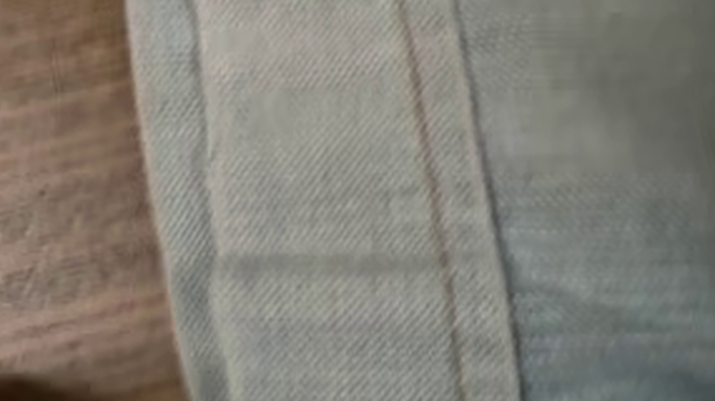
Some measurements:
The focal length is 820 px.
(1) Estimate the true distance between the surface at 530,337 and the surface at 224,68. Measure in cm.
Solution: About 5 cm.
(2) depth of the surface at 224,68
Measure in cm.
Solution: 10 cm or so.
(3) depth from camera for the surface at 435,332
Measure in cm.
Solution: 10 cm, roughly.
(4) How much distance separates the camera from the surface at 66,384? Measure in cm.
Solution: Estimated at 10 cm.
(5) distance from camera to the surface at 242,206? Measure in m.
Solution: Looks like 0.10 m.
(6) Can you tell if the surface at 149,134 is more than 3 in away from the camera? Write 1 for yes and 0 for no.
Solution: 1
